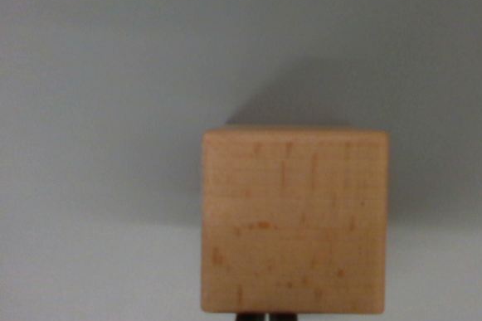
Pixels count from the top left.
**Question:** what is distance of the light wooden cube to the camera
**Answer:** That's 11.3 centimetres.

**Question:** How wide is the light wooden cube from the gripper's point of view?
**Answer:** 4.1 centimetres

